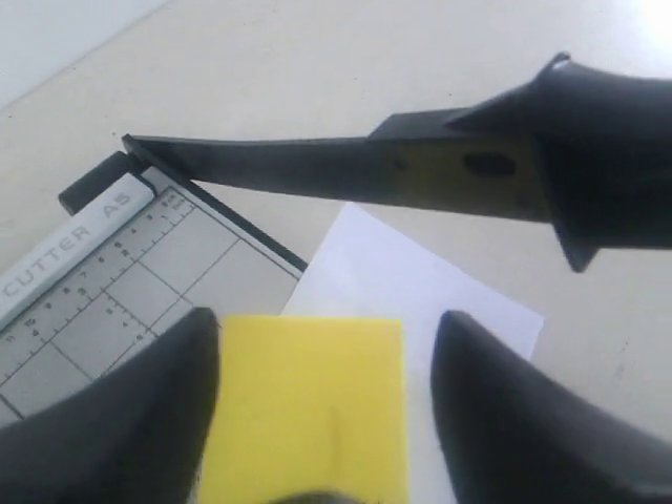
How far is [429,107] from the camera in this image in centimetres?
35.0

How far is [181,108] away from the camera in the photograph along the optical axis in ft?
1.150

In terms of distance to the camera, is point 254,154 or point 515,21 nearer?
point 254,154

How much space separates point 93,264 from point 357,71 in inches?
8.58

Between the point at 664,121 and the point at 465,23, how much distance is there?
340 millimetres

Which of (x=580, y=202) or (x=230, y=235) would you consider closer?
(x=580, y=202)

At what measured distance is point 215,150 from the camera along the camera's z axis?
0.729ft

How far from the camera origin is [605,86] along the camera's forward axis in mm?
93

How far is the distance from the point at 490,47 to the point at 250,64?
0.574 feet

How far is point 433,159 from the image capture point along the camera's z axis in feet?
0.420

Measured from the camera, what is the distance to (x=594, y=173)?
0.098 metres

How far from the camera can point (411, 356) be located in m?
0.250

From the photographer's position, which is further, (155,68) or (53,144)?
(155,68)

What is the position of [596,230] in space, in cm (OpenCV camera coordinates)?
(5.3, 0.0, 10.6)

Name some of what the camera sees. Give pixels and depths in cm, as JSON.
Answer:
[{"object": "trimmer board", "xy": [126, 305], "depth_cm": 24.2}, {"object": "cutter blade", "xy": [316, 173], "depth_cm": 17.2}]

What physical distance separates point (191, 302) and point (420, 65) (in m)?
0.236

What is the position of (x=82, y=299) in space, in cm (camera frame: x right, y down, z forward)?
(-11.8, 3.3, 24.3)

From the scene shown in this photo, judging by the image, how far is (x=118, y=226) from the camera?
0.860 feet
